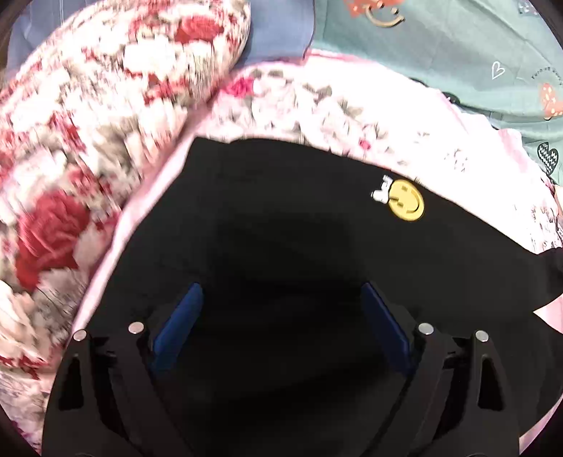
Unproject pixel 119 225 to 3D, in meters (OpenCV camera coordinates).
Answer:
(-0.145, -0.002, 0.160)

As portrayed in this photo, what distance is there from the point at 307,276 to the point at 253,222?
53 millimetres

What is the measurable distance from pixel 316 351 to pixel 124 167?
20.2 centimetres

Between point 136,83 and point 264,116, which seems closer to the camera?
point 136,83

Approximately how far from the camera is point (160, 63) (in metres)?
0.156

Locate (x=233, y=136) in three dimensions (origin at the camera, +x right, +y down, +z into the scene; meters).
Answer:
(-0.052, -0.102, 0.227)

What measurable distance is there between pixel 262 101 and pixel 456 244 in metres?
0.281

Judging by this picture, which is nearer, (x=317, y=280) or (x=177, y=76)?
(x=317, y=280)

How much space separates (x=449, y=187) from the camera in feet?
0.717

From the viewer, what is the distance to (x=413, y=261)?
0.154 metres

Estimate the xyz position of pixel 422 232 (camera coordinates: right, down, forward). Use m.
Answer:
(0.123, 0.004, 0.166)

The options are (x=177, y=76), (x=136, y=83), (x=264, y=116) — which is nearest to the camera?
(x=136, y=83)

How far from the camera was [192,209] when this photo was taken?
0.521 feet

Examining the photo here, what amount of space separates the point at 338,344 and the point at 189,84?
0.911 ft

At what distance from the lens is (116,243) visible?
15.5cm

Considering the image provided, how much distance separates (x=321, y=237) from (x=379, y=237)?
4.7 centimetres

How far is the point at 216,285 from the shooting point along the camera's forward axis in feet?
0.448

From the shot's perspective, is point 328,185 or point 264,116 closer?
point 328,185

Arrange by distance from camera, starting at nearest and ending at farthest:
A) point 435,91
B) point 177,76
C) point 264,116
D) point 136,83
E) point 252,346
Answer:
1. point 252,346
2. point 136,83
3. point 177,76
4. point 264,116
5. point 435,91

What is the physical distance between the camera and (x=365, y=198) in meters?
0.175

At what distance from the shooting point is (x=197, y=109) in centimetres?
23.9

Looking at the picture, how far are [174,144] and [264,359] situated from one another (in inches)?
9.04

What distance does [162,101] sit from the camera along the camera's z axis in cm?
16.9
